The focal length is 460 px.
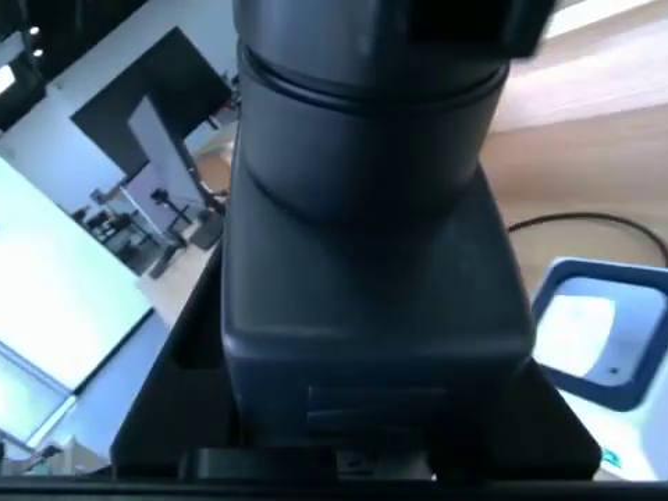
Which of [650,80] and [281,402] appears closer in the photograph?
[281,402]

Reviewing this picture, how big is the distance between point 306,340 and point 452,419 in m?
0.032

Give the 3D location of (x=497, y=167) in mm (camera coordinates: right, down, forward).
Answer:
(208, -106, 604)

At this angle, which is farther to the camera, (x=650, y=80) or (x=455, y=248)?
(x=650, y=80)

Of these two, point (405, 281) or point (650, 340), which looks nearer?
point (405, 281)

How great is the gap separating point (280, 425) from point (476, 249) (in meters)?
0.042

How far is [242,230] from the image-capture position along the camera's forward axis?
6.8cm

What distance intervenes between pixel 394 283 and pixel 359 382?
15 mm

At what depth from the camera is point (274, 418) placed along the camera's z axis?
72 mm

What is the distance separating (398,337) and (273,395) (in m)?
0.021

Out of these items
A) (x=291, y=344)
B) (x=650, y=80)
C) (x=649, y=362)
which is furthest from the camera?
(x=650, y=80)

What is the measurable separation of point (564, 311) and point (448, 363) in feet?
0.892

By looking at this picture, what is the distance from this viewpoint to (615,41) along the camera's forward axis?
461 millimetres

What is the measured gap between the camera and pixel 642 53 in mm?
454

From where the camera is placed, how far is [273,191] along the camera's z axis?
0.228 ft

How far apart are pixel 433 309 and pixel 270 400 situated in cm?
2.8

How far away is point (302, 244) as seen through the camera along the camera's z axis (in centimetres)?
6.7

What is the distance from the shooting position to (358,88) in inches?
2.14

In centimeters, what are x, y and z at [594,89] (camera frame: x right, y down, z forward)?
(27.9, -17.3, 51.0)

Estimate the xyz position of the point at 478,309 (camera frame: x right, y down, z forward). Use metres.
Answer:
(0.020, 0.008, 0.065)

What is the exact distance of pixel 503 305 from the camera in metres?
0.065

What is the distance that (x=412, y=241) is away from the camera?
70 millimetres

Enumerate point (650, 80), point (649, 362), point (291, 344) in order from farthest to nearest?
point (650, 80)
point (649, 362)
point (291, 344)
